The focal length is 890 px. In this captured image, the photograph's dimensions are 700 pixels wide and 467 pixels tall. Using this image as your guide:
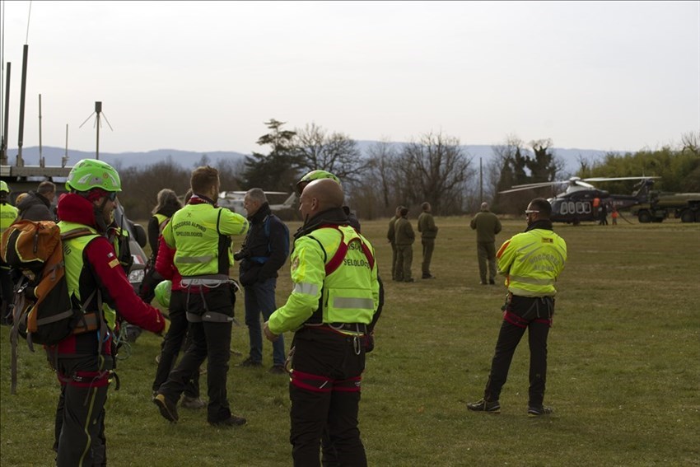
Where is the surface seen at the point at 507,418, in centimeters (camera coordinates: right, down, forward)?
(151, 177, 855)

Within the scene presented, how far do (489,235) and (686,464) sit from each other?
15586mm

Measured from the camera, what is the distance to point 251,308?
1058 centimetres

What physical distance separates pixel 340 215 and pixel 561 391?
541cm

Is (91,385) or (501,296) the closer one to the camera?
(91,385)

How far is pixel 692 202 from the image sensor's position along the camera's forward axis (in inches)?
1529

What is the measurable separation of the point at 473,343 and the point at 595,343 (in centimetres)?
179

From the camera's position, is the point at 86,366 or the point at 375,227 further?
the point at 375,227

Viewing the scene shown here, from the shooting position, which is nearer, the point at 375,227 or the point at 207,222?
the point at 207,222

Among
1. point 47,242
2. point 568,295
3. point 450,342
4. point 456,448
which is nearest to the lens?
point 47,242

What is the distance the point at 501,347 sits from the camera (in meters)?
8.70

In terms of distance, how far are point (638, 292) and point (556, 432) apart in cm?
1317

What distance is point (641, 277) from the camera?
78.4 feet

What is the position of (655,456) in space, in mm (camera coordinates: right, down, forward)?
(2451, 1792, 7176)

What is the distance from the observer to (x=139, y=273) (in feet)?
40.6

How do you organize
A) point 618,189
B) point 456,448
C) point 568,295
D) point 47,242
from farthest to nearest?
point 618,189, point 568,295, point 456,448, point 47,242

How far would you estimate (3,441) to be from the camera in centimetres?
749

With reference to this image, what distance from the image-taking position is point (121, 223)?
40.0ft

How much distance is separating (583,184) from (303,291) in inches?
2184

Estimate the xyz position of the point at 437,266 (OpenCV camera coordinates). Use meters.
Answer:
(2.96, 1.11, 30.12)

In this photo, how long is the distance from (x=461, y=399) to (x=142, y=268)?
17.1ft

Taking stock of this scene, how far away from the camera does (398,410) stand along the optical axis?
8883 mm

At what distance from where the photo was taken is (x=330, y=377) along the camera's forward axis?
5211 millimetres
